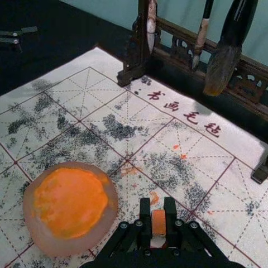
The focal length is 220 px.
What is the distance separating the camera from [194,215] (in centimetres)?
23.2

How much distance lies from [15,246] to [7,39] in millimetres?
226

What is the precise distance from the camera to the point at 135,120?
32.6 cm

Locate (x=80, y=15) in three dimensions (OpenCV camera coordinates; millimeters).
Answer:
(-135, -297, 557)

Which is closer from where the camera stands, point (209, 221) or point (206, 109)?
point (209, 221)

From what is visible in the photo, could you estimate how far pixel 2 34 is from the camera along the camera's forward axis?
0.863 ft

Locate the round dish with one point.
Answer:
(113,208)

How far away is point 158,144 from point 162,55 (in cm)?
13.8

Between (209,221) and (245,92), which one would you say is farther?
(245,92)

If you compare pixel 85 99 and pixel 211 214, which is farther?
pixel 85 99

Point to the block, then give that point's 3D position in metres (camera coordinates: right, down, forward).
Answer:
[158, 221], at (0.017, 0.060, 0.149)

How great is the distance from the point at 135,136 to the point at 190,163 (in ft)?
0.271

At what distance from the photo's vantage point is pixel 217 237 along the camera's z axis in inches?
8.54

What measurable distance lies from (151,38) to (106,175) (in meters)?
0.204

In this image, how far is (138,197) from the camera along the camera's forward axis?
249 mm

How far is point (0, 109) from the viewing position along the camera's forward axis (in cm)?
34.6

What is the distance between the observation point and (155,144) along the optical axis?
0.965ft

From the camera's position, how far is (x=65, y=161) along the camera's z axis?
0.284 meters

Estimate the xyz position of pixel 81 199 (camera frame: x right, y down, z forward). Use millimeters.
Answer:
(-54, 69, 233)
